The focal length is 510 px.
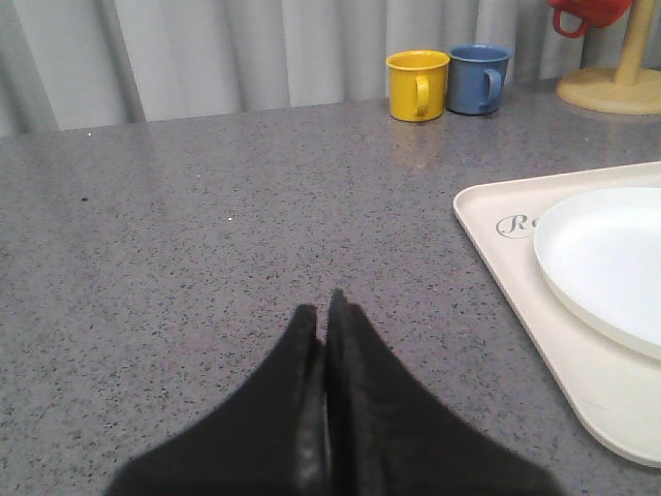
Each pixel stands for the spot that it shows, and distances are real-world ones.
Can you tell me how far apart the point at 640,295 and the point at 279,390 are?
1.104 ft

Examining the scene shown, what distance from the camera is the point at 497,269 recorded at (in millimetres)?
363

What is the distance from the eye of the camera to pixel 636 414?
0.269 metres

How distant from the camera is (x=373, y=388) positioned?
0.266ft

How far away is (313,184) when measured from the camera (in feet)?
1.690

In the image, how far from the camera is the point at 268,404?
0.076m

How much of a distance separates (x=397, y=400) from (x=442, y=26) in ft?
2.249

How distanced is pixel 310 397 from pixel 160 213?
0.432 metres

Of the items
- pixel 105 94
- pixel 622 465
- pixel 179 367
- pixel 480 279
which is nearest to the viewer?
pixel 622 465

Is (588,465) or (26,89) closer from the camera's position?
(588,465)

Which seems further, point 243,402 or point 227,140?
point 227,140

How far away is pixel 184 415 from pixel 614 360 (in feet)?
0.827

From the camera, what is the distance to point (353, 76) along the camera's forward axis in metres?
0.712

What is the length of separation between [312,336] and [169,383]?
23.9 centimetres

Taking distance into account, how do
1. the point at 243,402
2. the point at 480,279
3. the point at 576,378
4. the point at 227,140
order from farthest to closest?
the point at 227,140 > the point at 480,279 > the point at 576,378 > the point at 243,402

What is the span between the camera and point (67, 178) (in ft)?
1.865

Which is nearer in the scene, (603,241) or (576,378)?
(576,378)

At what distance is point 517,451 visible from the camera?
258 millimetres

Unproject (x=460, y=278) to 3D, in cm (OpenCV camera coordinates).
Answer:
(9.5, 3.9, 37.4)

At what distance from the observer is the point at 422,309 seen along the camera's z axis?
0.350 m

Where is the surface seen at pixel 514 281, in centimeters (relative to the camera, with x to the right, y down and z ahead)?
(13.2, 4.1, 36.5)

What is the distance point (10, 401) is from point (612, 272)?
15.90 inches

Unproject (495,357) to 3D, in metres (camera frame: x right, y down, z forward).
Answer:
(0.100, 0.081, 0.311)
